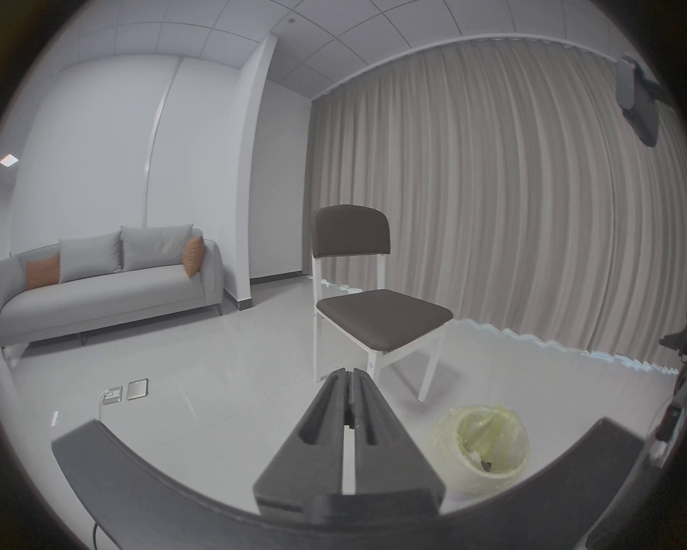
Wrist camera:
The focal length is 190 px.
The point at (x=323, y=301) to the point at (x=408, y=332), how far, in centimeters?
32.5
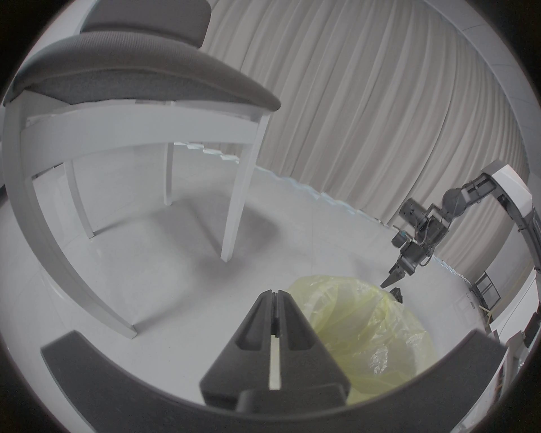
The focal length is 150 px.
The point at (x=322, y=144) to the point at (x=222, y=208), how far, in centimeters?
96.5
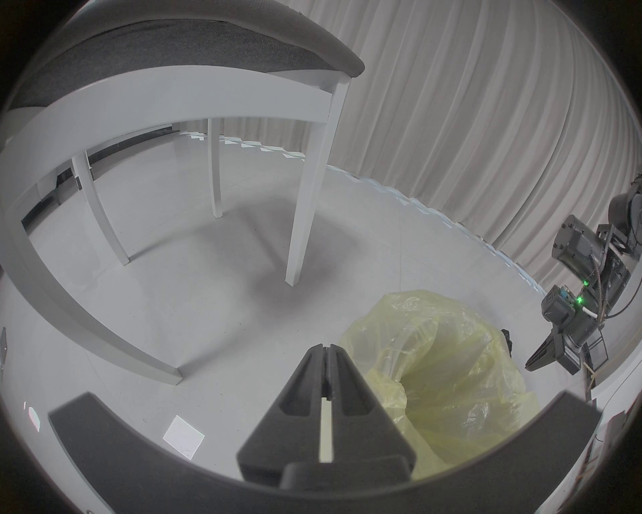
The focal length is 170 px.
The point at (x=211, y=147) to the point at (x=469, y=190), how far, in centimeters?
144.7
